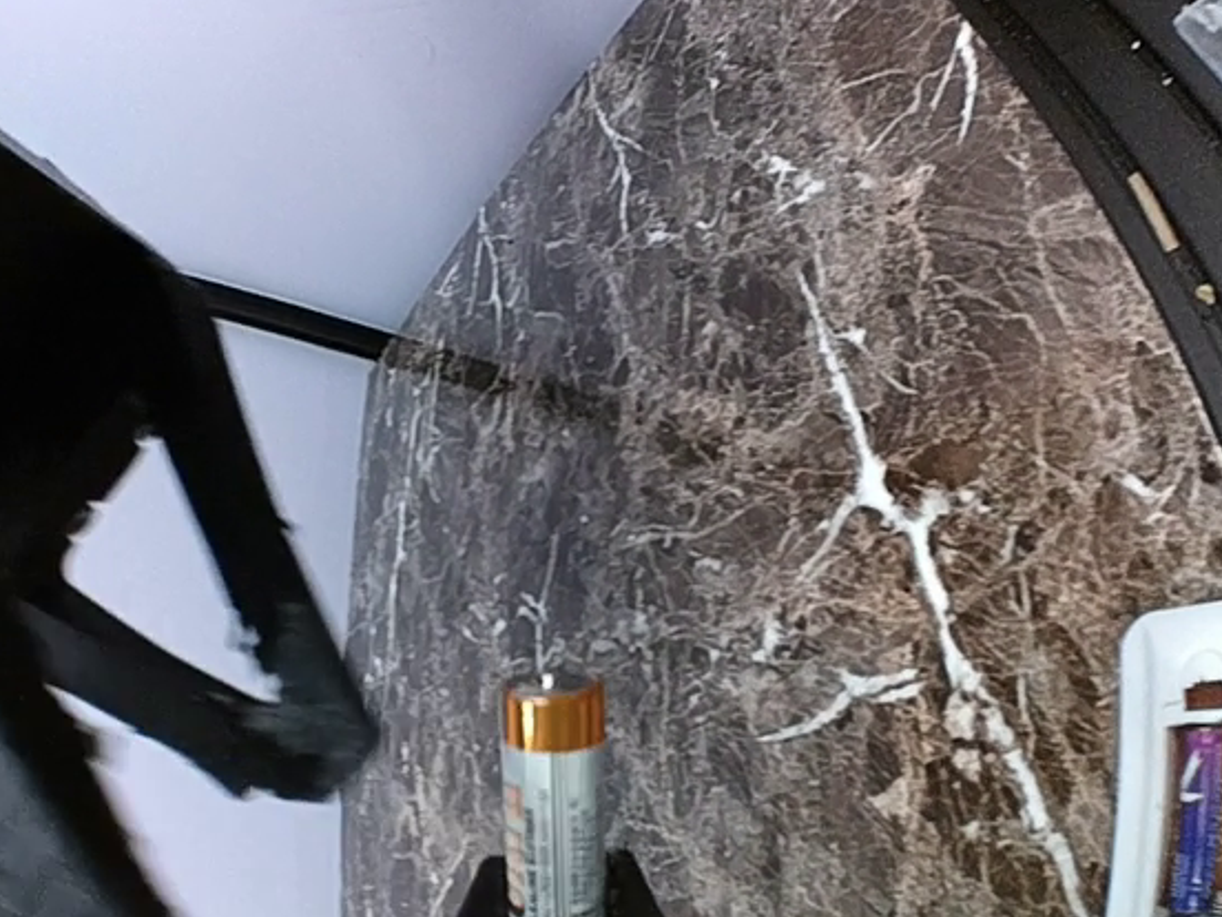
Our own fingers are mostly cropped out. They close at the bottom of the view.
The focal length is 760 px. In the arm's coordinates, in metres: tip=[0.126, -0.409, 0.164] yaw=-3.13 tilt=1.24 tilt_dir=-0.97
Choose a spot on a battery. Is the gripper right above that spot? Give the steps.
Battery: pixel (554, 800)
Where the gripper would land: (1036, 811)
Gap right in the picture ≈ 0.027 m (measured in the arm's xy plane; from this camera angle, the point appears left of the landing spot)
Gap up in the picture ≈ 0.009 m
Picture right, in the arm's axes = (cos(yaw), sin(yaw)) = (cos(-3.13), sin(-3.13)) = (-1.000, -0.012)
Picture up, in the arm's axes = (-sin(yaw), cos(yaw)) = (0.012, -1.000)
Move = gap right × picture right + gap up × picture up = 0.027 × (-1.000, -0.012) + 0.009 × (0.012, -1.000) = (-0.027, -0.009) m
New position = tip + move = (0.126, -0.409) + (-0.027, -0.009) = (0.099, -0.418) m
Distance to move = √((-0.027)² + (-0.009)²) = 0.028 m
Lined up (within 0.02 m)? 0.028 ≥ 0.02, so no
